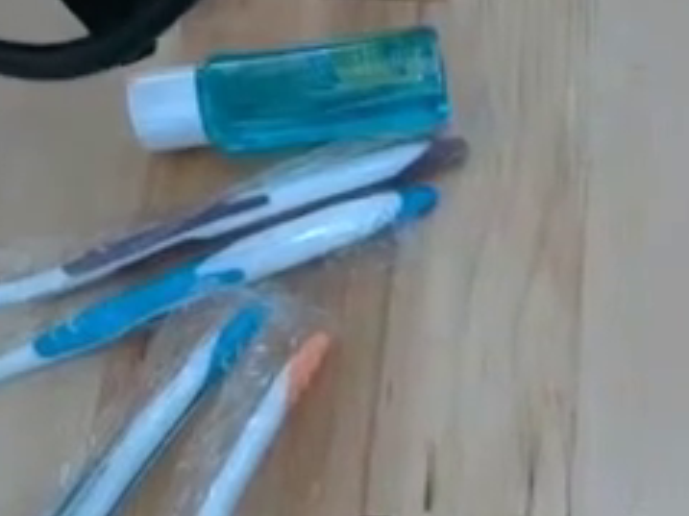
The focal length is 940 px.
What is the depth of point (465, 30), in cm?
29.3
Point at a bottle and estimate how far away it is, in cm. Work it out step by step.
Location: (318, 87)
Opposite edges: (132, 120), (446, 78)
Span in pixels = √((446 - 132)² + (120 - 78)²) = 317 px
Actual span ≈ 9.1 cm
Depth = focal length · actual span / span in pixels = 940 · 9.1 / 317 = 27.0 cm
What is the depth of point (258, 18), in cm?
29.7
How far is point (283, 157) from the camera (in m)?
0.28
